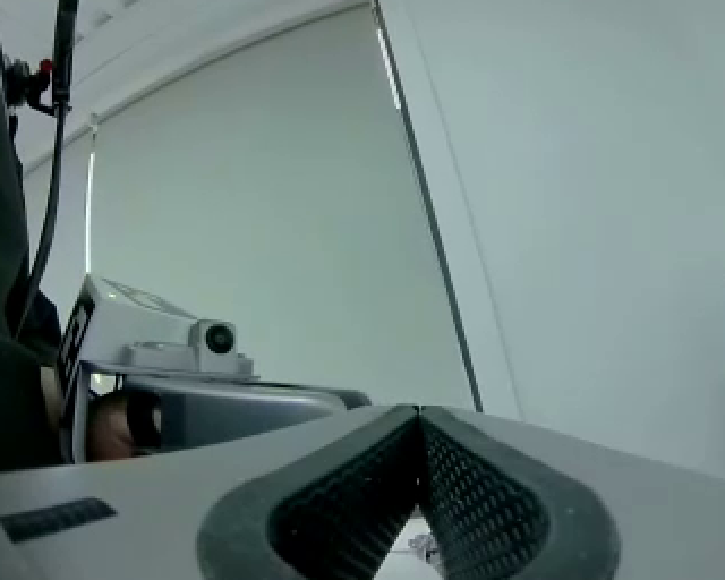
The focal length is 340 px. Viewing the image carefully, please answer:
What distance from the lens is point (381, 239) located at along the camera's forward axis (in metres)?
1.145

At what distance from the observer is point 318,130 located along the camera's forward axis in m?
1.258

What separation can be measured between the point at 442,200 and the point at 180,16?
64.68 inches

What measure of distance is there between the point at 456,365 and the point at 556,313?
1.153 ft

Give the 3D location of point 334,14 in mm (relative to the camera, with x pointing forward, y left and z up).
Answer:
(1292, 172, 1257)

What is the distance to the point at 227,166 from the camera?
1.381 meters

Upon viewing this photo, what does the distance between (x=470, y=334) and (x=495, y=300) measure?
0.383 feet

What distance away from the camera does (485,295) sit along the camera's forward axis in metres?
0.900

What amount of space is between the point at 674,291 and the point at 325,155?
1.260m

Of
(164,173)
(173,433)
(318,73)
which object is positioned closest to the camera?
(173,433)

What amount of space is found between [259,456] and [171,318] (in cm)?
12.9

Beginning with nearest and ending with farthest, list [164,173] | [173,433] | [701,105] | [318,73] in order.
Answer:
[173,433] → [701,105] → [318,73] → [164,173]

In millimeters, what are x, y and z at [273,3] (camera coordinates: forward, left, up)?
(1287, 474, 1326)

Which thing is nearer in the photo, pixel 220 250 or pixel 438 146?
pixel 438 146

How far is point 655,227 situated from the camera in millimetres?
751

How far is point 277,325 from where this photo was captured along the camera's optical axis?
125.3 centimetres

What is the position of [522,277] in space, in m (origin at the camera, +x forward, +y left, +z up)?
(0.874, -0.438, 0.028)

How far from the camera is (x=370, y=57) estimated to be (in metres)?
1.218

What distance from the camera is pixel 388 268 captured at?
1132mm

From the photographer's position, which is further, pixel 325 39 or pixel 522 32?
pixel 325 39

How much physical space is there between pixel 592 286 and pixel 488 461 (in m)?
0.953

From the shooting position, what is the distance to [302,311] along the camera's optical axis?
4.012 feet
